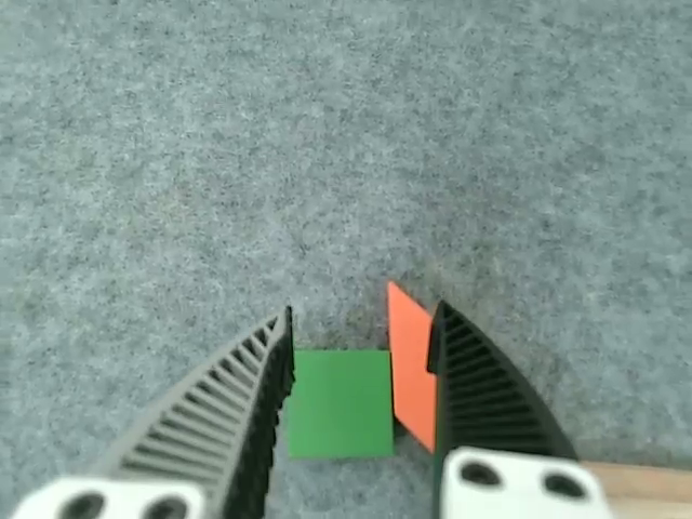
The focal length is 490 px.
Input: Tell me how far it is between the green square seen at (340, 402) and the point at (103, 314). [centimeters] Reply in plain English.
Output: The green square seen at (340, 402) and the point at (103, 314) are 9.3 centimeters apart.
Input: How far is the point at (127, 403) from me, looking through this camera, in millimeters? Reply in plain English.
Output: The distance from the camera to the point at (127, 403) is 170 millimeters.
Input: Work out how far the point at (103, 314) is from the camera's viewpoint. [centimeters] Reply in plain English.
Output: From the lens, the point at (103, 314) is about 18.0 centimeters away.
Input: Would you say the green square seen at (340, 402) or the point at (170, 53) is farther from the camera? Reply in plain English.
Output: Of the two, the green square seen at (340, 402) and the point at (170, 53), the farther is the point at (170, 53).
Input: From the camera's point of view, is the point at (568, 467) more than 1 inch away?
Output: Yes
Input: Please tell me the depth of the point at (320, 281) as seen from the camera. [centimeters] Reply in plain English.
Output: Along the camera's viewing axis, the point at (320, 281) is 18.8 centimeters out.
